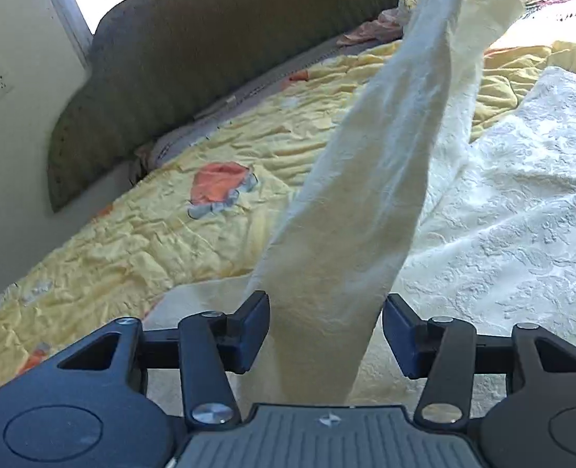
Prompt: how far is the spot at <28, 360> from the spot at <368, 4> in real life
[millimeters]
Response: I get 2034 mm.

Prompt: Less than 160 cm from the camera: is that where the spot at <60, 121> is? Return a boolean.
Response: True

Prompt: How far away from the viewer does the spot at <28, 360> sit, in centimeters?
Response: 36.0 cm.

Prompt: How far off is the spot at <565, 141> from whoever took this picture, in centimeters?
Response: The spot at <565, 141> sits about 23.3 cm away.

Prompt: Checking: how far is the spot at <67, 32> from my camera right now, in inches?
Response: 46.2 in.

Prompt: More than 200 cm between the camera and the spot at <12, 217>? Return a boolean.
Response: False

